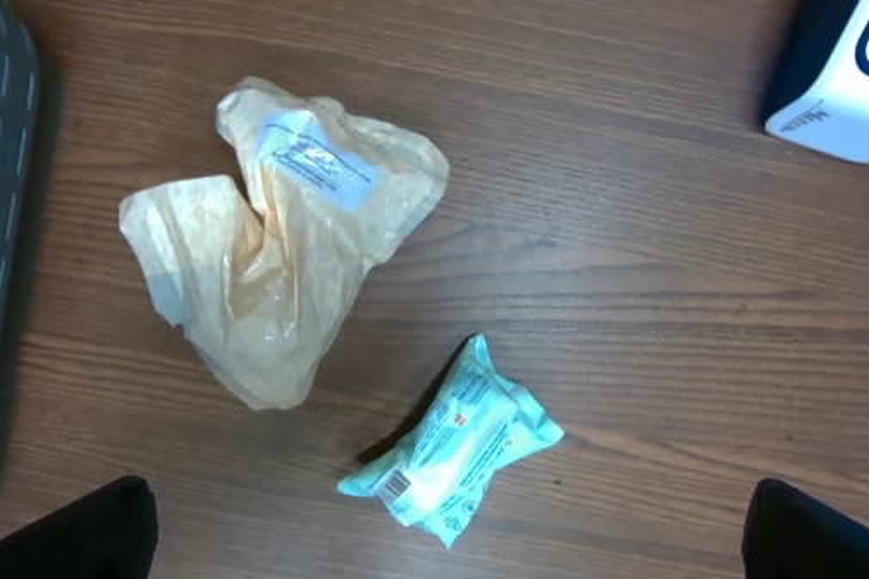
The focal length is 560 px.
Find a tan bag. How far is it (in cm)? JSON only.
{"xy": [255, 269], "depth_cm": 30.3}
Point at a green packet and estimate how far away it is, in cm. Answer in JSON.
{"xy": [487, 424], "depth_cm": 34.2}
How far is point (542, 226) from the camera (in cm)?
37.4
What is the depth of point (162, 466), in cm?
36.9
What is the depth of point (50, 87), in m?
0.35
